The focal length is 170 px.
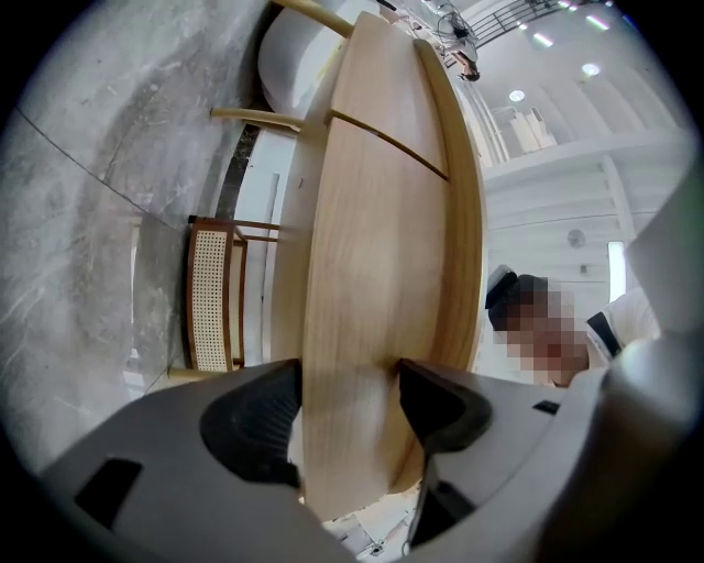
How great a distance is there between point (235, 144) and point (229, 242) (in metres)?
0.721

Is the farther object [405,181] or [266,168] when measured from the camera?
[266,168]

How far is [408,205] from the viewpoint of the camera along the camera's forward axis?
91 mm

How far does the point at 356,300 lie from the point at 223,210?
0.952m

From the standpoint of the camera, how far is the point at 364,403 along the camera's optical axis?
0.082 metres

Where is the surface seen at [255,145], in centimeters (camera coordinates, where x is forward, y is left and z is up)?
(72.6, 55.0, 78.9)

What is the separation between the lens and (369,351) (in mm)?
82

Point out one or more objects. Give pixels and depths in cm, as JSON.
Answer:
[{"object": "drawer", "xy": [352, 297], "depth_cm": 7.8}]

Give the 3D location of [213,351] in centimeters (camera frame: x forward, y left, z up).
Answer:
(46.2, 48.1, -24.8)

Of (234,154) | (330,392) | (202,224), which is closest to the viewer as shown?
(330,392)

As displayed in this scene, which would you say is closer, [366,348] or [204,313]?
[366,348]

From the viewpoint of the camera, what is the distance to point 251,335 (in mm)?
788

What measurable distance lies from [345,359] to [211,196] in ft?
3.047

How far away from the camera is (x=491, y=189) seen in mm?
1856

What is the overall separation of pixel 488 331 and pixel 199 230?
9.692 ft

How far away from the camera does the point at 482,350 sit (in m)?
1.912

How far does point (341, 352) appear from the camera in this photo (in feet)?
0.251

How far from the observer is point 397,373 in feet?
0.302
